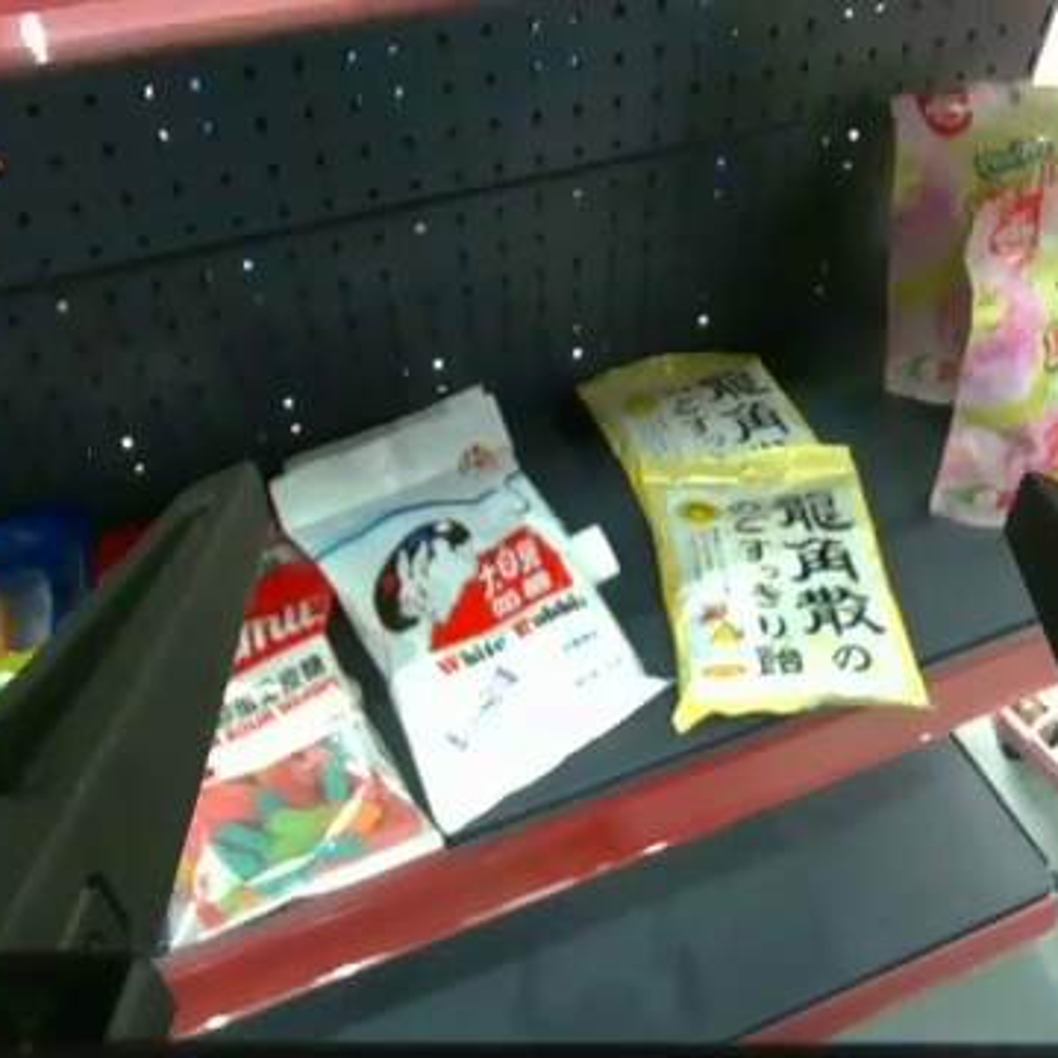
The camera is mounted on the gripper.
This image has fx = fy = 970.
<question>Width of the snack bags at <765, 574> please.</question>
<answer>125 millimetres.</answer>
<question>How far away does the snack bags at <765, 574> sit from the point where this was shot?</question>
<answer>543 millimetres.</answer>
